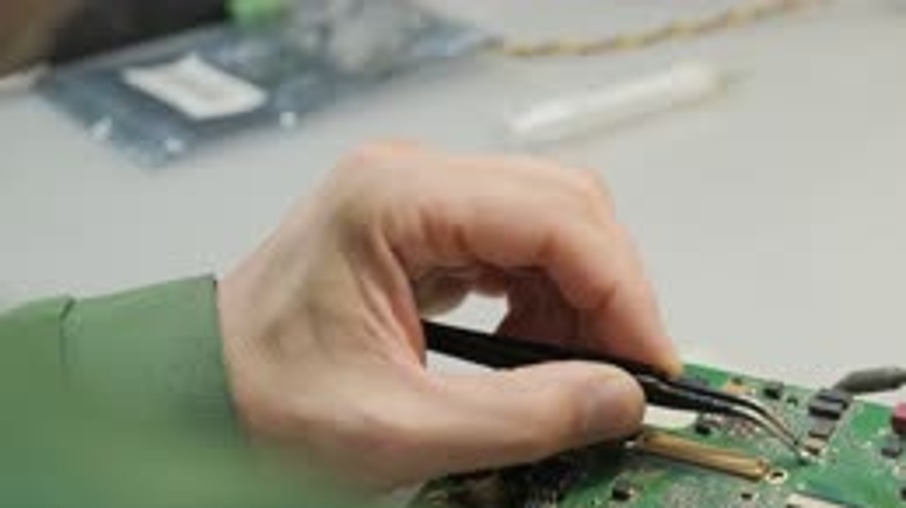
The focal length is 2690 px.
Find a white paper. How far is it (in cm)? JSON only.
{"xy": [197, 89], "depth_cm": 88.8}
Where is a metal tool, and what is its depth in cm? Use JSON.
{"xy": [641, 373], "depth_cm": 67.0}
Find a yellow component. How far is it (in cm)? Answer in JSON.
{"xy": [701, 453], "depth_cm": 65.9}
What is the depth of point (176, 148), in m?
0.859
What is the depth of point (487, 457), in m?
0.646
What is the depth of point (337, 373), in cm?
65.4
